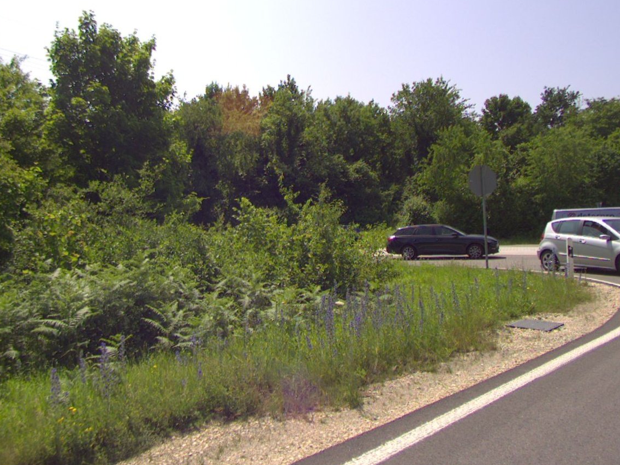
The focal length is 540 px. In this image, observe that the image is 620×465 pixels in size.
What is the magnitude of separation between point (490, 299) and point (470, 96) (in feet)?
182

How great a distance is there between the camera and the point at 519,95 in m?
68.1

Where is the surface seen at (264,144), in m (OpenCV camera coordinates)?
(-4.03, -7.37, 47.04)

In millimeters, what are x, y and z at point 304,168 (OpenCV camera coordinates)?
(-554, -5009, 44412)

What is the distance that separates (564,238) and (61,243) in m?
14.6

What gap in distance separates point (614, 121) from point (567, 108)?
421 inches

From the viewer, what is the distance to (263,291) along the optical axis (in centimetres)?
939

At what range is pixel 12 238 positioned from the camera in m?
9.53

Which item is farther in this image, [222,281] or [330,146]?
[330,146]

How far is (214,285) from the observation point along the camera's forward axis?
862cm

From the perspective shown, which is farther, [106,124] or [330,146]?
[330,146]

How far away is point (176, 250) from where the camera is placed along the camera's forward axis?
1087 cm

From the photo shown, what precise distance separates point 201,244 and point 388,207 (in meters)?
42.5

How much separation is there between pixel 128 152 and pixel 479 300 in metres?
12.0

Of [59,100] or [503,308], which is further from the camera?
[59,100]

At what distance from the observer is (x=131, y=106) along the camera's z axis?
675 inches

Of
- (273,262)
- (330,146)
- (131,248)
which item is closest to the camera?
(131,248)

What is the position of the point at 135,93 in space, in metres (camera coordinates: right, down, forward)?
(-5.66, -4.37, 16.88)

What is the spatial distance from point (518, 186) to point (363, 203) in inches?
501

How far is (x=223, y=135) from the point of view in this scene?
40208 mm

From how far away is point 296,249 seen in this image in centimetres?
1108

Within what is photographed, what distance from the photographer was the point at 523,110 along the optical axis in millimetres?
68063

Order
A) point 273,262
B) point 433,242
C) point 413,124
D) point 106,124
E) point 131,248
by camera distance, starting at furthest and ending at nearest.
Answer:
1. point 413,124
2. point 433,242
3. point 106,124
4. point 273,262
5. point 131,248
